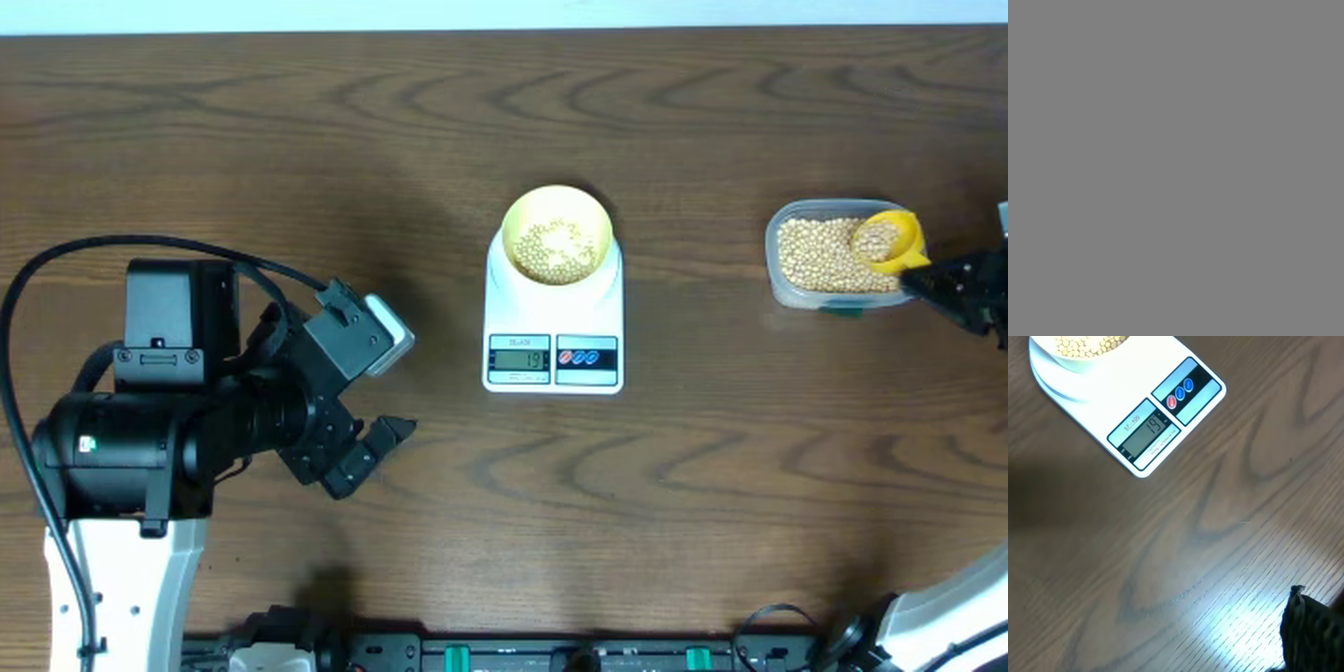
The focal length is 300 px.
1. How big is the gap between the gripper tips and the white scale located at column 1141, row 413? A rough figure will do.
28 cm
